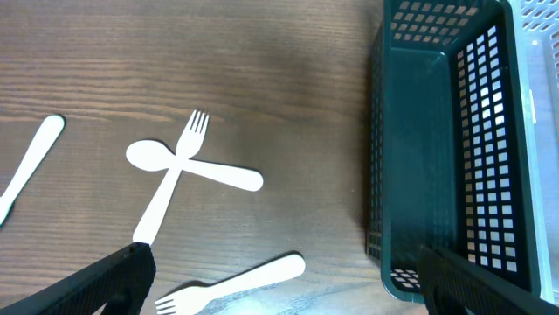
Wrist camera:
> Please say whether the teal basket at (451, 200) lies to the right of the robot's hand.
yes
> Give me the side offset to the white spoon at (150, 157), measured from the fingertips. I need it in inches.
Roughly 5.9 in to the left for the white spoon at (150, 157).
> From the fingertips, how far forward (along the gripper axis) is the fork at (190, 139)? I need it in inches.
I'd say 9.3 in.
> L/R offset to the fork at (190, 139) from the tips? I need it in inches.
Looks like 4.1 in to the left.
> How far ahead of your fingertips is the white spoon at (150, 157), counting only the way the gripper faces? I need it in inches.
Approximately 8.7 in.
